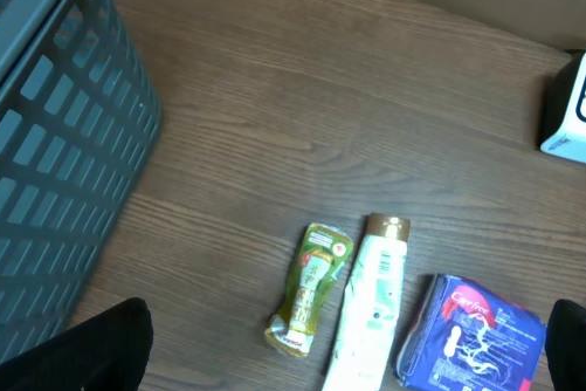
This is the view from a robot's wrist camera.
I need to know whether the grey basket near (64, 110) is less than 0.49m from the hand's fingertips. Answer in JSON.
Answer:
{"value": true}
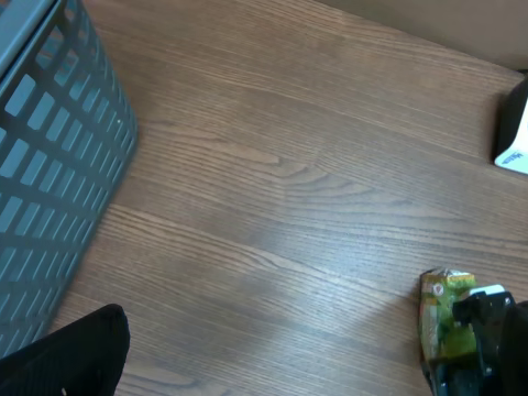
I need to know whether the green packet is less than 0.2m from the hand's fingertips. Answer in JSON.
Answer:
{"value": false}
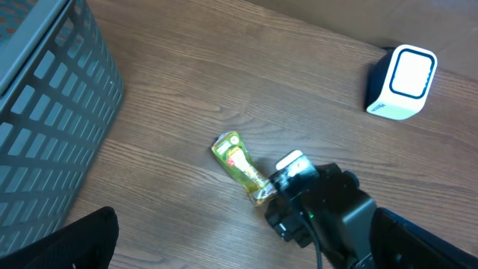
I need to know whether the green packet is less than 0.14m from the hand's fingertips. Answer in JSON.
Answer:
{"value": false}
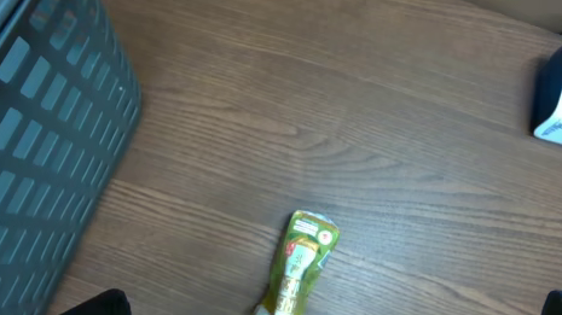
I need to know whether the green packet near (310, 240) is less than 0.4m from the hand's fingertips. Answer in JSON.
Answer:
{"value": true}
